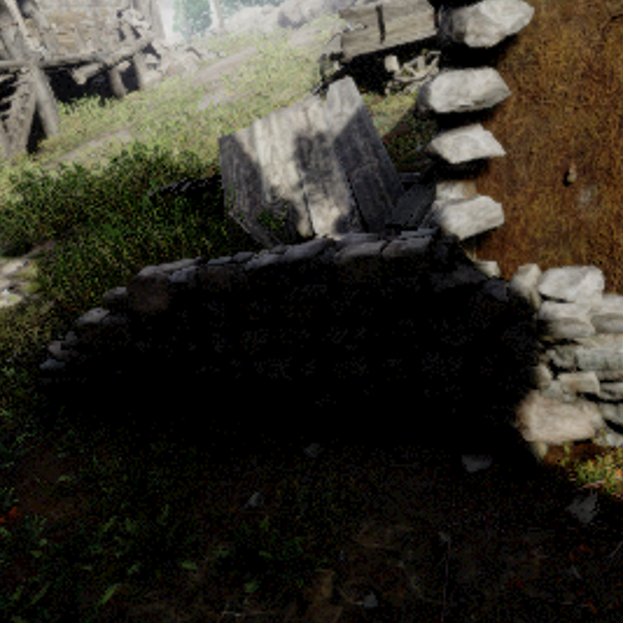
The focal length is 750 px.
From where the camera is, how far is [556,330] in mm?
3124

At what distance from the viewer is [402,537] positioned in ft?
10.1

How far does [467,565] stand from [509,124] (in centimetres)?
183

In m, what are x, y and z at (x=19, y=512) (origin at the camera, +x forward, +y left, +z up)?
(3.72, 1.46, -0.98)

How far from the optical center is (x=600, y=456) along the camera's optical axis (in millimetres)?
3250

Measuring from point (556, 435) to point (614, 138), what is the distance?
126 cm

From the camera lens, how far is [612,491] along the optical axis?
304 cm

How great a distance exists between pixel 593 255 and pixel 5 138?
12.9 meters

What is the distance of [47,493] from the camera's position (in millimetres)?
3844

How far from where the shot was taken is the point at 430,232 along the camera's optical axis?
10.9 feet

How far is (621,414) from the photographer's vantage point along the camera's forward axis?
10.5 feet

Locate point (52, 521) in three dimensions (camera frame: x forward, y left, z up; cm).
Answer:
(352, 122, -96)

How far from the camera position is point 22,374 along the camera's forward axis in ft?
16.7

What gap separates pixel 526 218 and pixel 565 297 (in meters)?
0.49

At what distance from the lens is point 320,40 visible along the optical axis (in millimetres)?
22438

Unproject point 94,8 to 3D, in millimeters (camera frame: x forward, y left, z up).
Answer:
(29552, 9178, 12847)

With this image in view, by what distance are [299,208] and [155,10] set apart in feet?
125
